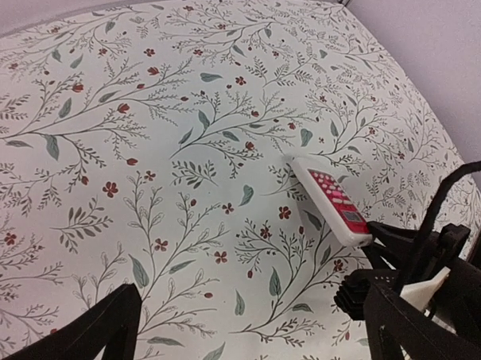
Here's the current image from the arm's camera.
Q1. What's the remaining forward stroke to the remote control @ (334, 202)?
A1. 177 mm

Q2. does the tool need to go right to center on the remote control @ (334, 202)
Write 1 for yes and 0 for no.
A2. 1

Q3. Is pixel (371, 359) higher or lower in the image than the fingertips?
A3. lower

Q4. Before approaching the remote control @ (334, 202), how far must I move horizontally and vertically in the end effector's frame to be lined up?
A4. 88 mm to the right, 68 mm down

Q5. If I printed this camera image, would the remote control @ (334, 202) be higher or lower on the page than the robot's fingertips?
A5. higher

